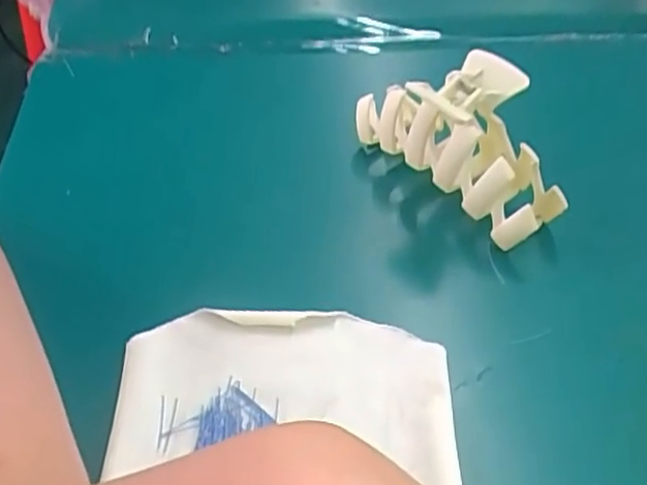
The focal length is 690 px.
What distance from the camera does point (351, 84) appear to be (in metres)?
0.483

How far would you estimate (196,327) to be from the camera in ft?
0.869

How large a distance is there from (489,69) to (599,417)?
0.555ft

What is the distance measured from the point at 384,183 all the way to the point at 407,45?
105 millimetres

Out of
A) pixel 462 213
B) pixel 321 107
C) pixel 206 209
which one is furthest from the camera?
pixel 206 209

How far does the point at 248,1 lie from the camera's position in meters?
0.432

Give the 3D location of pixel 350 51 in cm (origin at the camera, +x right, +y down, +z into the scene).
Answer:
(1.7, -12.1, 43.5)

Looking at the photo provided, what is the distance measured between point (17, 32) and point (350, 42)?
832 mm

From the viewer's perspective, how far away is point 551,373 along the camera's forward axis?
0.329 m

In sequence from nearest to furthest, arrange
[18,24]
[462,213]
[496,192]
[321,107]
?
[496,192]
[462,213]
[321,107]
[18,24]

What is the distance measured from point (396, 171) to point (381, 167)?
0.043 feet

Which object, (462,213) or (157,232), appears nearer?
(462,213)

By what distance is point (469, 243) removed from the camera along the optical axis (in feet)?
1.056

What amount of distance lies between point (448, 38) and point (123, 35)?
0.300 metres

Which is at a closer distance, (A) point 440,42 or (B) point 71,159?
(A) point 440,42

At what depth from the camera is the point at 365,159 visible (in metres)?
0.355

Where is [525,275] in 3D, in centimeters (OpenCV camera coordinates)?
(9.0, 1.5, 30.8)

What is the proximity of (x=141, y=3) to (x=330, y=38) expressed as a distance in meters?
0.208

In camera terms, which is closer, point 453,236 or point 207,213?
point 453,236

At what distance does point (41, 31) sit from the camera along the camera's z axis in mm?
1017

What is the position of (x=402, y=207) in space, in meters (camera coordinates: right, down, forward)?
(0.040, -0.018, 0.351)

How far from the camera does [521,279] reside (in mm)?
310

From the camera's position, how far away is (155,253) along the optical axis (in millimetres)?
824
